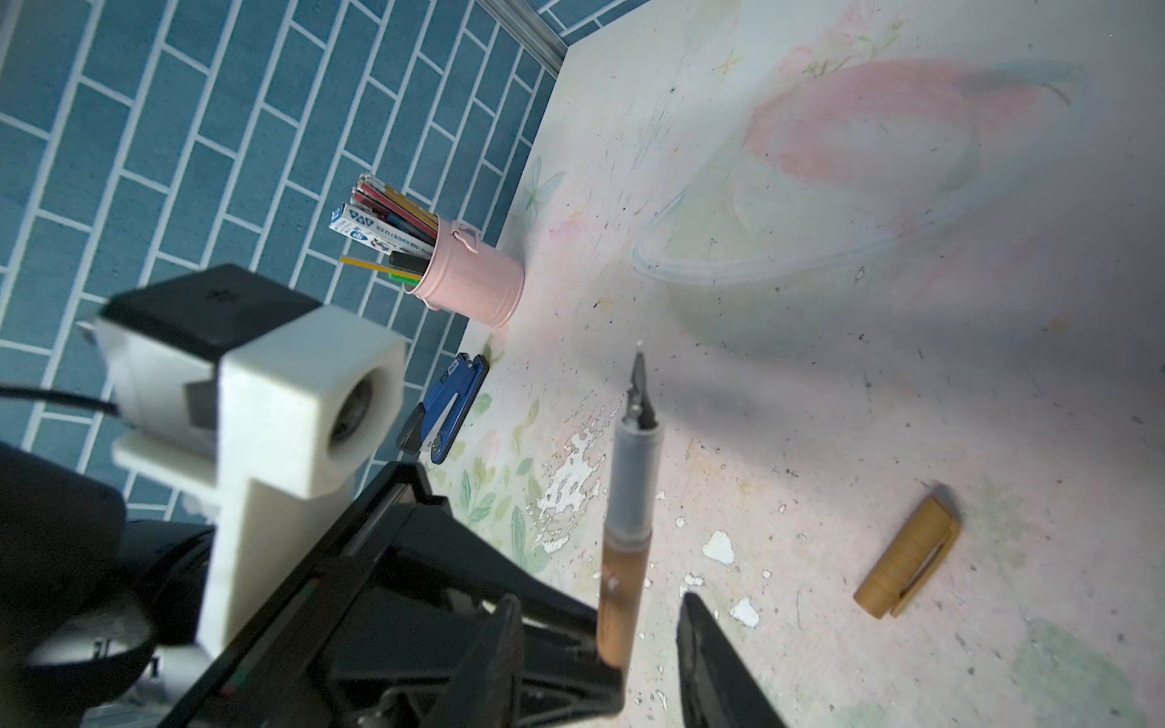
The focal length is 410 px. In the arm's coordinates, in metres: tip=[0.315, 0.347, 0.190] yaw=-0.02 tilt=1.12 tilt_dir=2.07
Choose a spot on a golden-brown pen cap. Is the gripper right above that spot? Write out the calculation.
Golden-brown pen cap: pixel (920, 547)
Spot straight below the gripper: (641, 608)
Offset right in the image ≈ 0.040 m
Offset up in the image ≈ 0.020 m
Image right, in the arm's axes = (cos(yaw), sin(yaw)) = (cos(-0.02), sin(-0.02)) = (1.000, -0.020)
Image up, in the arm's axes = (-sin(yaw), cos(yaw)) = (0.020, 1.000)
Move = offset right * image right + offset up * image up = 0.040 * (1.000, -0.020) + 0.020 * (0.020, 1.000) = (0.040, 0.019) m
Goal = tip + move = (0.315, 0.347) + (0.040, 0.019) = (0.355, 0.366) m
Length of the move = sqrt(0.040^2 + 0.019^2) = 0.044 m
Lined up (within 0.02 m)? 0.044 >= 0.02, so no
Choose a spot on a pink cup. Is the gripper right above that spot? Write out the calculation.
Pink cup: pixel (471, 281)
Spot straight below the gripper: (641, 608)
Offset right in the image ≈ -0.300 m
Offset up in the image ≈ 0.297 m
Image right, in the arm's axes = (cos(yaw), sin(yaw)) = (cos(-0.02), sin(-0.02)) = (1.000, -0.020)
Image up, in the arm's axes = (-sin(yaw), cos(yaw)) = (0.020, 1.000)
Move = offset right * image right + offset up * image up = -0.300 * (1.000, -0.020) + 0.297 * (0.020, 1.000) = (-0.294, 0.303) m
Goal = tip + move = (0.315, 0.347) + (-0.294, 0.303) = (0.021, 0.650) m
Length of the move = sqrt((-0.294)^2 + 0.303^2) = 0.422 m
Lined up (within 0.02 m)? 0.422 >= 0.02, so no
